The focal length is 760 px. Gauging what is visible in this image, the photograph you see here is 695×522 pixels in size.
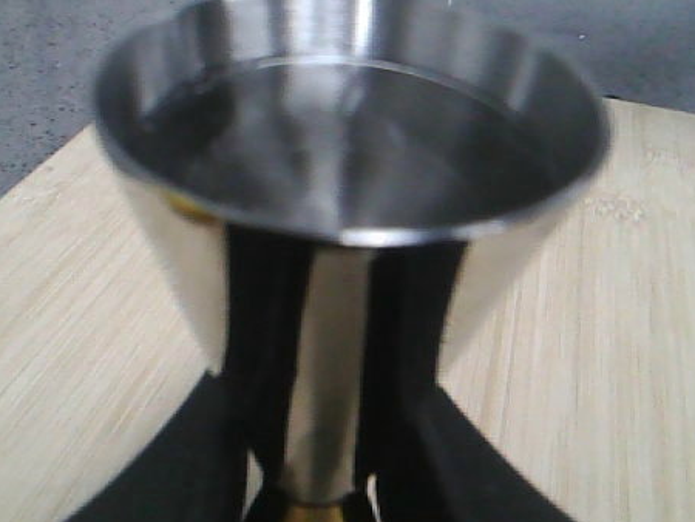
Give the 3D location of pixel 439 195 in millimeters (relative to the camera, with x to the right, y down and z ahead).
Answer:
(11, -8, 90)

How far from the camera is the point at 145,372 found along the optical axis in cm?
19.3

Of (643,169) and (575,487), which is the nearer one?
(575,487)

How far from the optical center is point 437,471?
0.09 m

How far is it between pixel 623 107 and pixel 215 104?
10.70 inches

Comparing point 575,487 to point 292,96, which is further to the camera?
point 575,487

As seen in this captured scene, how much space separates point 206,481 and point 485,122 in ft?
0.16

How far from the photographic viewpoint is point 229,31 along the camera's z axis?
8.9 cm

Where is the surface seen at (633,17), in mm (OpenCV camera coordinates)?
(173, -147, 459)

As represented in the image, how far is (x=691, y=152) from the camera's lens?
29.9 cm

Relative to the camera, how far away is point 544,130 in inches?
3.16

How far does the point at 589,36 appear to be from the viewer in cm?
43.2

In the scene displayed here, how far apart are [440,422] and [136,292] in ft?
0.46

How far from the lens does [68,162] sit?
0.26 meters

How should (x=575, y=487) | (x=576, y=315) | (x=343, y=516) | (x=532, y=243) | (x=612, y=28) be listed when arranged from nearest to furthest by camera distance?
(x=532, y=243)
(x=343, y=516)
(x=575, y=487)
(x=576, y=315)
(x=612, y=28)

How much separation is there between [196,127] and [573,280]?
171mm

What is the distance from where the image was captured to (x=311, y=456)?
3.52 inches

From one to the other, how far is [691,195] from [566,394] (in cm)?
11.5

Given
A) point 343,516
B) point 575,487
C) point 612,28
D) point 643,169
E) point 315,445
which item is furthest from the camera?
point 612,28

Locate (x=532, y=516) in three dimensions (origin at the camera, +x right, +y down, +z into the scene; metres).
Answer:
(0.018, 0.025, 0.078)

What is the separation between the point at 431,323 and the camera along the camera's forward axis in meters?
0.07
